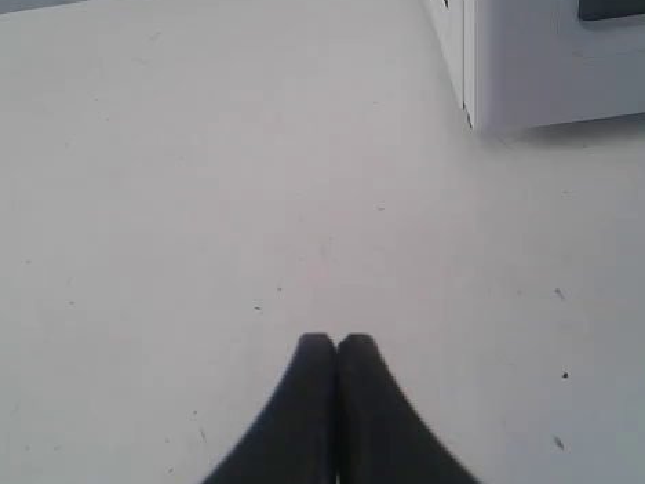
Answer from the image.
depth to the point at (478, 412)	0.288 m
the point at (598, 462) distance from lens	0.265 m
camera depth of the point at (10, 179)	0.487 m
the point at (182, 122) depth (from camera)	0.511 m
the point at (332, 82) distance from viewpoint	0.524 m
distance from camera to the point at (273, 243)	0.393 m
